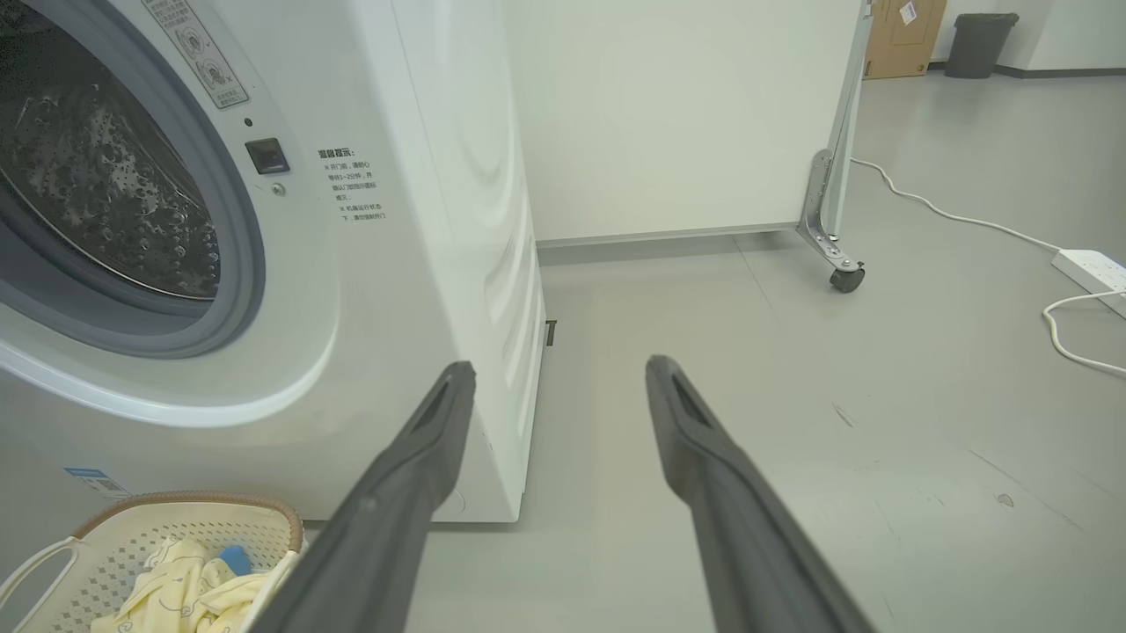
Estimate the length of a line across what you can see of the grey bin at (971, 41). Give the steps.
Real span ~ 24.8 cm
Edge pixels: (954, 38), (1001, 49)
Apparent span = sqrt((1001 - 954)**2 + (49 - 38)**2) = 48 px
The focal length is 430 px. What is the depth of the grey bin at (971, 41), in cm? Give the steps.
Depth = focal length * real span / apparent span = 430 * 24.8 / 48 = 222.2 cm
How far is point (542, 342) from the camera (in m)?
0.79
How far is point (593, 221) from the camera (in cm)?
95.5
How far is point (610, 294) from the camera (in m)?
0.92
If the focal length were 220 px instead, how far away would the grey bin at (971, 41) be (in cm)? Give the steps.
Depth = focal length * real span / apparent span = 220 * 24.8 / 48 = 113.7 cm
